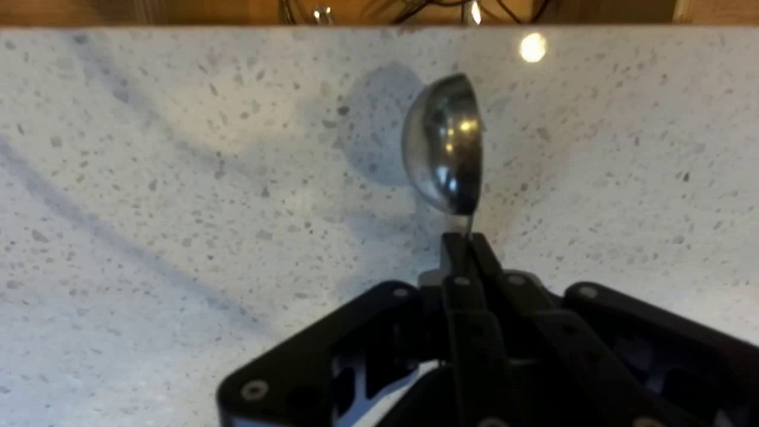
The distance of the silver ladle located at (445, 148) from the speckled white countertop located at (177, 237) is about 0.096 m.
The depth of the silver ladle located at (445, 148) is 0.130 m.
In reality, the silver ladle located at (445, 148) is 0.026 m wide.
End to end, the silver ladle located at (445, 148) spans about 0.042 m.
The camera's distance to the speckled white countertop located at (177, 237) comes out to 0.151 m.
